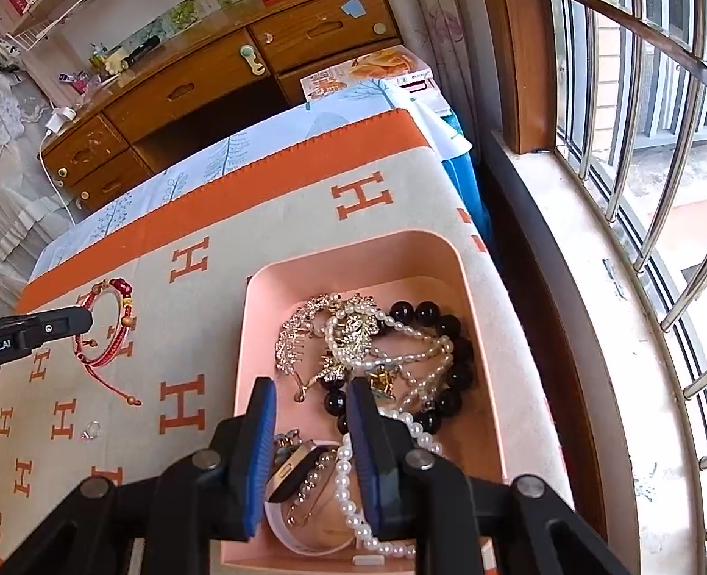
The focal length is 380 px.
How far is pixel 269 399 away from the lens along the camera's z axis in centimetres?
10.2

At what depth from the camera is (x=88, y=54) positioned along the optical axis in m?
1.016

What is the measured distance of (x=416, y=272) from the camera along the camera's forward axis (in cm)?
23.9

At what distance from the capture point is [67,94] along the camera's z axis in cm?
97.0

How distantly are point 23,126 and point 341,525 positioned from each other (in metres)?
1.533

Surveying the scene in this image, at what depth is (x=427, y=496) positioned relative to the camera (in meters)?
0.066

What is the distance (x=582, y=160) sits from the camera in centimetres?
61.6

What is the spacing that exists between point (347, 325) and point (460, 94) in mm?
918

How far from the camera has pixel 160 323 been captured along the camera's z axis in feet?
0.995

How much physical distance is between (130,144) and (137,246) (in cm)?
78.6

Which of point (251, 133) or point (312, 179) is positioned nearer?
point (312, 179)

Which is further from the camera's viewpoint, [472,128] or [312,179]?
[472,128]

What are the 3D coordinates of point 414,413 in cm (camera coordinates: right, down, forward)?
(3.3, 6.6, 18.7)

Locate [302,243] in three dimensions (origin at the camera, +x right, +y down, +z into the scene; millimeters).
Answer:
(-41, -36, 300)

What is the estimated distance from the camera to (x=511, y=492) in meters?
0.068

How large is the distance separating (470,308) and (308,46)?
86.7cm

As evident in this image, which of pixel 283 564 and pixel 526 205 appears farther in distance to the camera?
pixel 526 205
